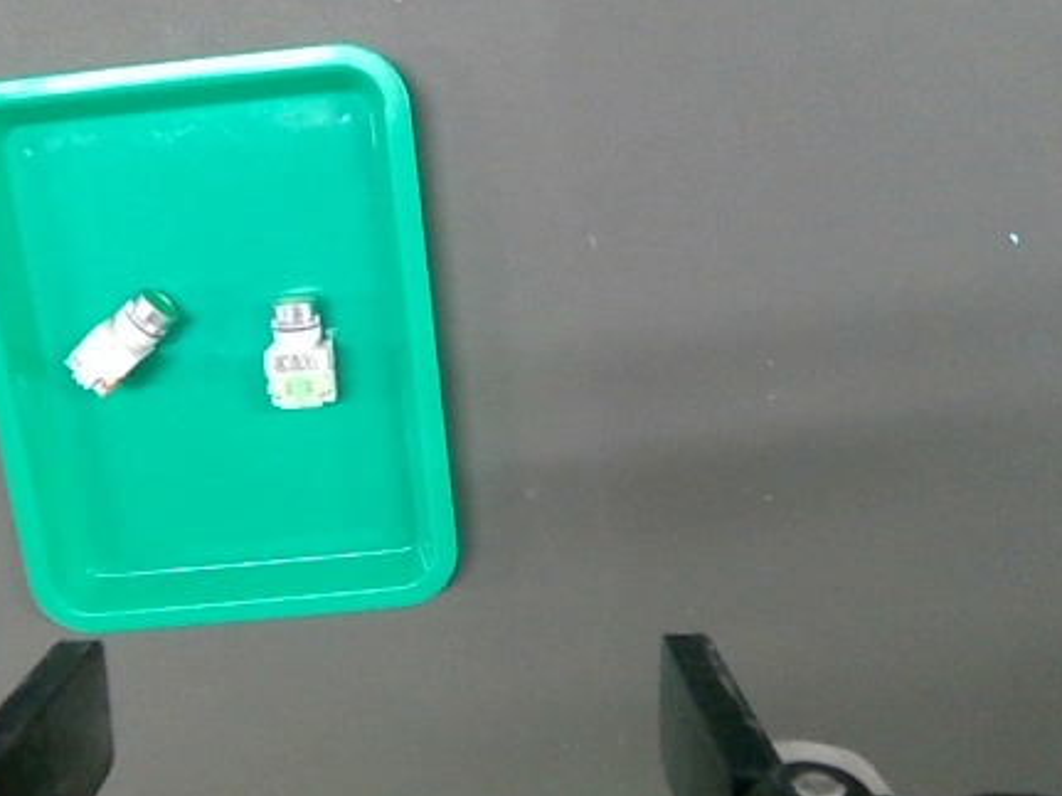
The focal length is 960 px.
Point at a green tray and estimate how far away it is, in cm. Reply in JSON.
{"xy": [230, 183], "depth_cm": 55.7}
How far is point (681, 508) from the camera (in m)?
0.597
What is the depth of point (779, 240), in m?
0.560
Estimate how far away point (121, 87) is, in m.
0.531
